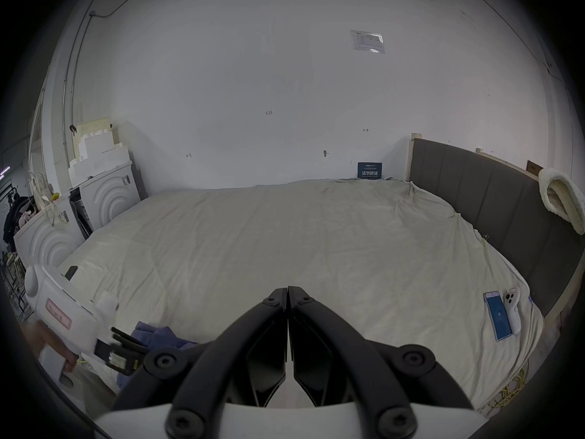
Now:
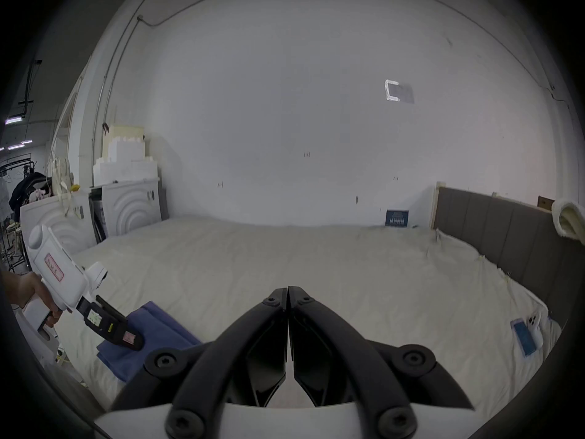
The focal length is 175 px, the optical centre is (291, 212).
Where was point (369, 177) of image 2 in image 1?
[337, 130]
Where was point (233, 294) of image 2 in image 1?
[195, 261]
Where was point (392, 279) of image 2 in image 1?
[350, 236]
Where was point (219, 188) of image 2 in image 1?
[188, 158]
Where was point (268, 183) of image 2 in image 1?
[233, 146]
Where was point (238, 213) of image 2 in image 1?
[209, 181]
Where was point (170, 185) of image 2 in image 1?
[143, 165]
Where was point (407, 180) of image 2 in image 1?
[379, 131]
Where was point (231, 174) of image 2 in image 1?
[198, 143]
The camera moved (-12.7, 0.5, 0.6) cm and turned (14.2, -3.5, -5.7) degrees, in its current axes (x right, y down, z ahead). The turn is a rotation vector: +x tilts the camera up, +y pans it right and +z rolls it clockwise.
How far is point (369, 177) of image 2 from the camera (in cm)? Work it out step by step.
Match in image 1: (337, 130)
Lens distortion: too large to triangulate
Estimated depth ≈ 107.1 cm
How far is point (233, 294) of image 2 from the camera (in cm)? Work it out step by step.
Match in image 1: (195, 261)
Lens distortion: too large to triangulate
Estimated depth ≈ 45.2 cm
